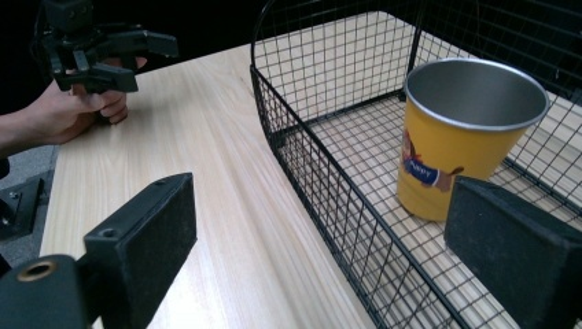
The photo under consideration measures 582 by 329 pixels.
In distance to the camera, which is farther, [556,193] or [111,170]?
[111,170]

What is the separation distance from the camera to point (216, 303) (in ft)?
0.762

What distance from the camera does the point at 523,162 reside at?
292 mm

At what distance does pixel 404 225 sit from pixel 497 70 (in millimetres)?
139

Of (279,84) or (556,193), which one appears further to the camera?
(279,84)

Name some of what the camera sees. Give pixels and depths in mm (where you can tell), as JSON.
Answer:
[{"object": "cup", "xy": [456, 129], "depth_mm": 175}, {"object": "basket", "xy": [323, 170]}]

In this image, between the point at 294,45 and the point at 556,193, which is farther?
the point at 294,45

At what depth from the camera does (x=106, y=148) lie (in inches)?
14.80

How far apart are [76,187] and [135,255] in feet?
1.124

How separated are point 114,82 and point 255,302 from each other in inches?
10.09

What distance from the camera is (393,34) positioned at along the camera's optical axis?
1.667 ft

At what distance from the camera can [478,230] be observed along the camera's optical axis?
0.082 m

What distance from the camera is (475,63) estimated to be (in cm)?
22.0

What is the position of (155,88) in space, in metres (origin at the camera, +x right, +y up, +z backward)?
(-0.212, 0.122, -0.470)

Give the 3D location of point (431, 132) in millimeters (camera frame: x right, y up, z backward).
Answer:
(90, 21, -189)

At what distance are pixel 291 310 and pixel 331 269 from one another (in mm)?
45

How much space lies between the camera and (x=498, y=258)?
0.075 m

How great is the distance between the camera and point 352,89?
41.3cm
